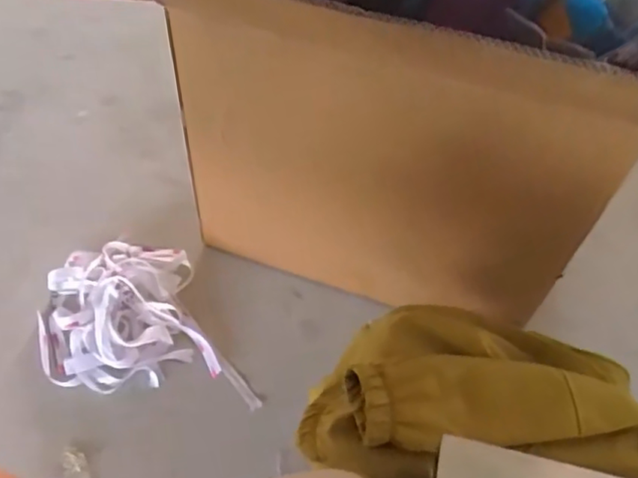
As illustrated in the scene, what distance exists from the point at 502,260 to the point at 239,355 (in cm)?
45.8

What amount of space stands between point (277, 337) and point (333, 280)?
0.15m

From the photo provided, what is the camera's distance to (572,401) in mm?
564

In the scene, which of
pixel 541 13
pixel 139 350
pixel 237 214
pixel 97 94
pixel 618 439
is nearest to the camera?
pixel 618 439

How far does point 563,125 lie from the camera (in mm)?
679

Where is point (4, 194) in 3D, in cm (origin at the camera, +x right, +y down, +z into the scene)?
(-63.5, -9.0, 118.9)

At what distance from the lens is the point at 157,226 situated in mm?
1190

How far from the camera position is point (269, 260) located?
1.12 metres

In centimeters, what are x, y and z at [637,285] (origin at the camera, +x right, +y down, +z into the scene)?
(61.8, 9.0, 120.0)

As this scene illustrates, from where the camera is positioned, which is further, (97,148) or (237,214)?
(97,148)

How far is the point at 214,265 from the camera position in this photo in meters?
1.14

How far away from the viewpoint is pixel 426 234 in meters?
0.96

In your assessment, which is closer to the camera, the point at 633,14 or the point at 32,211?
the point at 633,14

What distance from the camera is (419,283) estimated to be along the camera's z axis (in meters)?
1.03

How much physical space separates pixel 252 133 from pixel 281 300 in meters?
0.33

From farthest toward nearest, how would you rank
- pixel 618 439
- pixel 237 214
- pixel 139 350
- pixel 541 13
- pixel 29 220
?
pixel 29 220 → pixel 237 214 → pixel 139 350 → pixel 541 13 → pixel 618 439

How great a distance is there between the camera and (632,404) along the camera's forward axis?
55.2 cm

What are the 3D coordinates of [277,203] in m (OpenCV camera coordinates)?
(-0.072, -0.061, 1.024)

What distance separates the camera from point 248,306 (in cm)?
108.9

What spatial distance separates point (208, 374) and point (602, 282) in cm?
77.5

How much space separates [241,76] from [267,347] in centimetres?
46.2

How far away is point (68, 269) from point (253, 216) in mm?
336

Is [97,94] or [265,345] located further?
[97,94]
